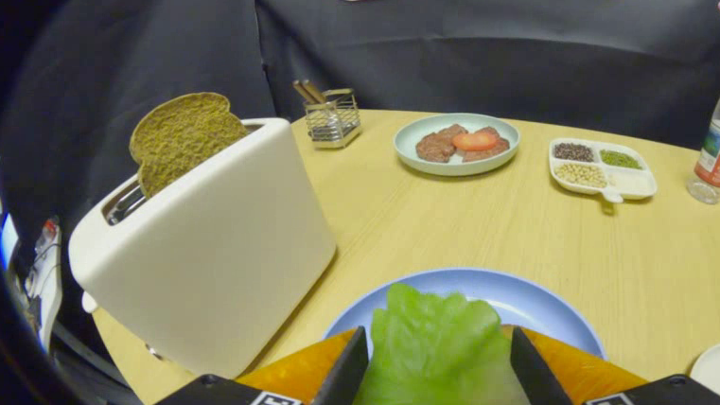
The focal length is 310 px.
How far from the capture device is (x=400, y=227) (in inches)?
13.48

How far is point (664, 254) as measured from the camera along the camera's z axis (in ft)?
0.64

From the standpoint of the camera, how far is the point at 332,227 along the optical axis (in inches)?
14.42

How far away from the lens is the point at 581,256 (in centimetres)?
23.7

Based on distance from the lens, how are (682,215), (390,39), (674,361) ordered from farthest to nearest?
(390,39) > (682,215) > (674,361)

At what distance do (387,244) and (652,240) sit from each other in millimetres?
302

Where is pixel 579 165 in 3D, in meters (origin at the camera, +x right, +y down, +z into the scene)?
(0.304, -0.063, 0.346)

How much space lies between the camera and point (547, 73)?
1.739 ft

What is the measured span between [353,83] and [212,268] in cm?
76.3

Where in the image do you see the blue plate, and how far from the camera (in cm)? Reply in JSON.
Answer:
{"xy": [542, 308], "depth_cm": 18.4}

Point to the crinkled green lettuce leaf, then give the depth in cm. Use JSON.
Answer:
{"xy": [435, 384], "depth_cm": 11.8}

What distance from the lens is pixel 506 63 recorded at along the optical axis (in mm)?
573

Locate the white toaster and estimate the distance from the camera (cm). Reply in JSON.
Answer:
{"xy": [216, 252], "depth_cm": 19.1}

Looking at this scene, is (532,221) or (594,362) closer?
(594,362)

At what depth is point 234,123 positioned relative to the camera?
0.759ft

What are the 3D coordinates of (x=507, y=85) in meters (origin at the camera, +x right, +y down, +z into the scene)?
(0.326, -0.320, 0.602)

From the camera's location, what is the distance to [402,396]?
115 mm

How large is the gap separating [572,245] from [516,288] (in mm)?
112

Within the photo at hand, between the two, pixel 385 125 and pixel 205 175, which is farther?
pixel 385 125

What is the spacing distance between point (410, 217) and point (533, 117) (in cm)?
49.7
